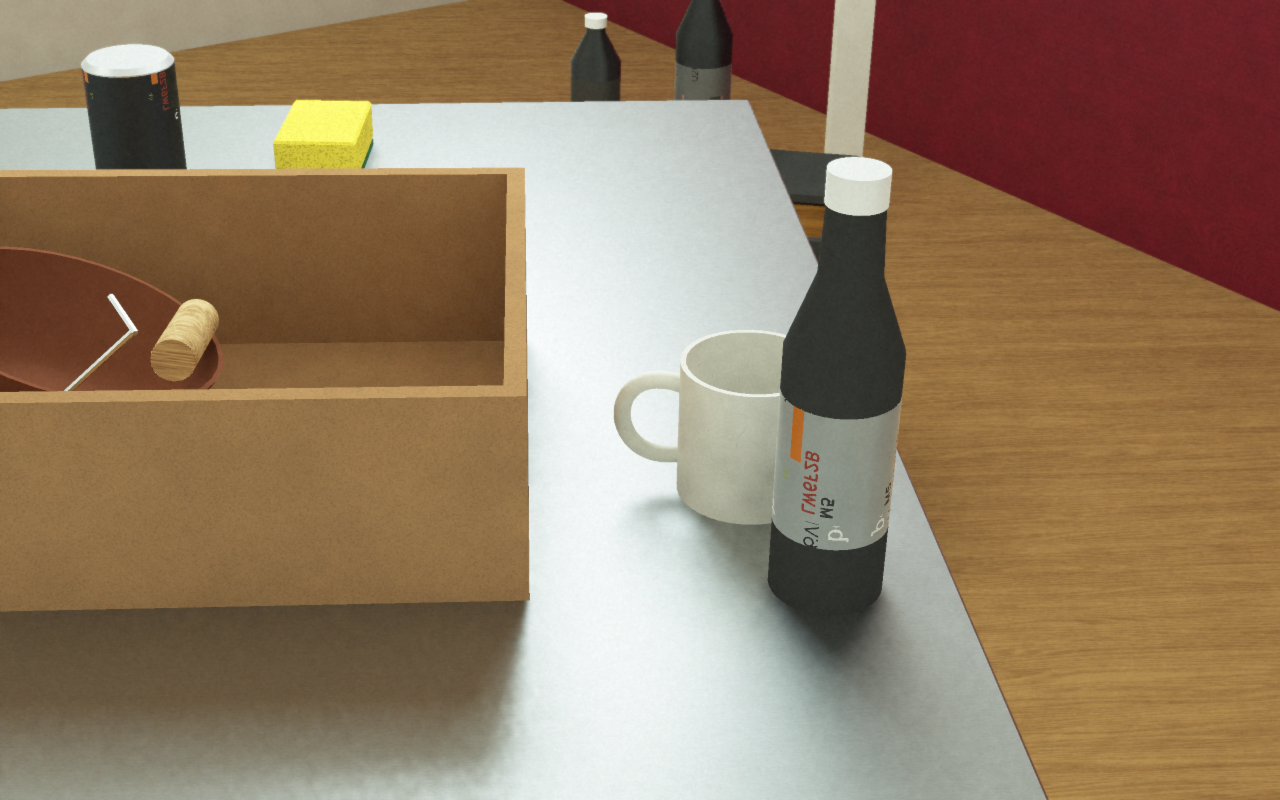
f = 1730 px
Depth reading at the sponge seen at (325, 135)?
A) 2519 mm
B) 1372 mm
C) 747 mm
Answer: B)
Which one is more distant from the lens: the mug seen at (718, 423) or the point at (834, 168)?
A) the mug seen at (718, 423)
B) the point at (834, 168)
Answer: A)
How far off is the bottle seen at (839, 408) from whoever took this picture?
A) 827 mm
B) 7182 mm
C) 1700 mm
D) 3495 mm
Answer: A)
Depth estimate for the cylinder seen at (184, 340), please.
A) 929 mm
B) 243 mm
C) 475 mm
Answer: A)
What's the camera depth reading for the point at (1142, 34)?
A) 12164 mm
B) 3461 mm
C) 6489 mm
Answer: B)
